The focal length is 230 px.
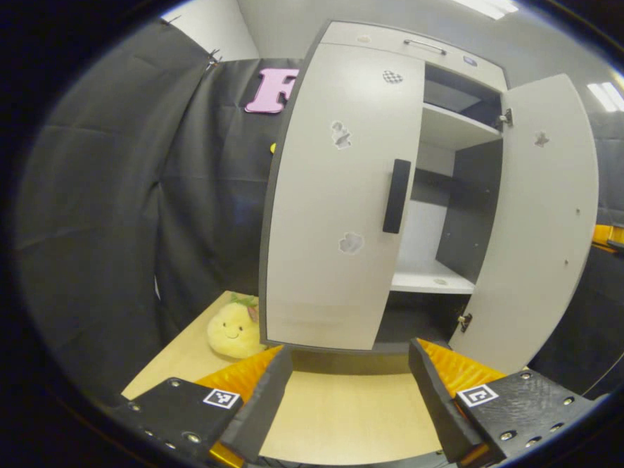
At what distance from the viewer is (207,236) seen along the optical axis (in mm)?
1002

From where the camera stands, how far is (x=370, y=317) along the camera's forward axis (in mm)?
483

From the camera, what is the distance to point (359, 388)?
1.622 ft

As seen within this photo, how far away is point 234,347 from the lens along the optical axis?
0.54 meters

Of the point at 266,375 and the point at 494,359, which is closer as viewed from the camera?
the point at 266,375

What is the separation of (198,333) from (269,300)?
16.38 inches

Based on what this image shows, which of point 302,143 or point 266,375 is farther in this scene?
point 302,143

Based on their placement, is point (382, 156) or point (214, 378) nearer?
point (214, 378)

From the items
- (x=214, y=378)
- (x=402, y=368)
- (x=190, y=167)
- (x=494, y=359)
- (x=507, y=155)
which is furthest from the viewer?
(x=190, y=167)

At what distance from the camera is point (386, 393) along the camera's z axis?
0.46 meters

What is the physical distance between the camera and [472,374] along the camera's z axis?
7.3 centimetres

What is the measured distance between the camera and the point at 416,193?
70.0 centimetres

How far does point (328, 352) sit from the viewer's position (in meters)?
0.51

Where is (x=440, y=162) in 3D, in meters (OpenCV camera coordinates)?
(0.444, -0.291, 0.662)

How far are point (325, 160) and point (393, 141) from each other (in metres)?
0.14

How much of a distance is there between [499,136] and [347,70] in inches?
16.86

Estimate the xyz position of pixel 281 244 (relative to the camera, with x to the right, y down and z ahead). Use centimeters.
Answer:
(-6.2, 2.4, 45.7)

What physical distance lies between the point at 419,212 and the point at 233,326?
2.404 feet

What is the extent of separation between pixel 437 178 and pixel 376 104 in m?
0.44

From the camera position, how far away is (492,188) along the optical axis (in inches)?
17.52

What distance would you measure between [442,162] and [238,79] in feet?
3.65

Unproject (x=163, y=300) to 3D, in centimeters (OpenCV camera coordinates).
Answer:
(-81.5, 39.3, 96.5)

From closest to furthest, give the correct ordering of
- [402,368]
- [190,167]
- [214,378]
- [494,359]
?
[214,378], [494,359], [402,368], [190,167]
